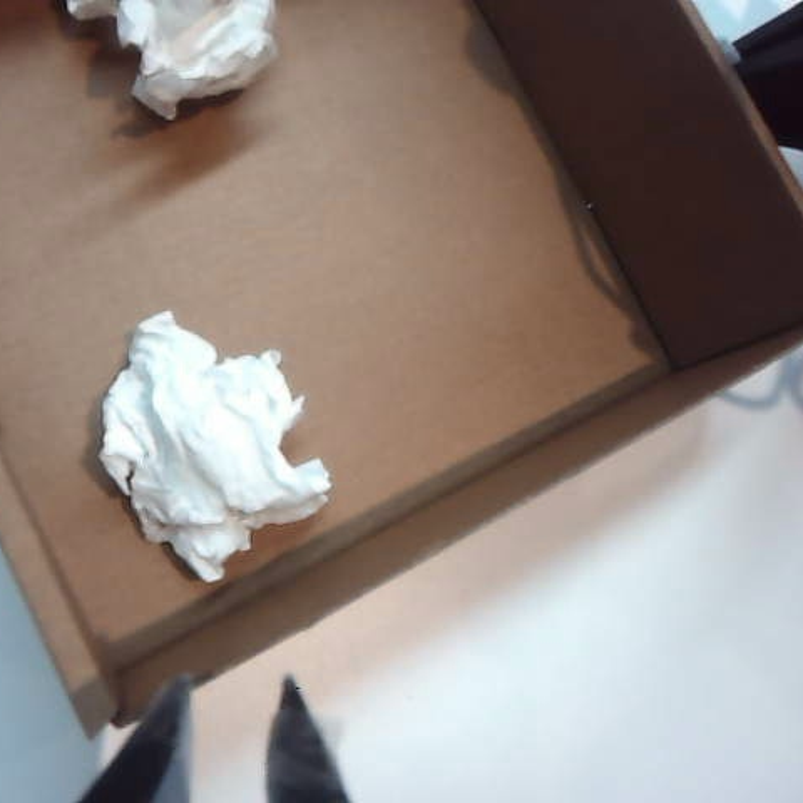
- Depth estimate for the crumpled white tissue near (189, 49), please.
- 19.3 cm
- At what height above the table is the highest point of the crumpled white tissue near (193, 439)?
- 3.3 cm
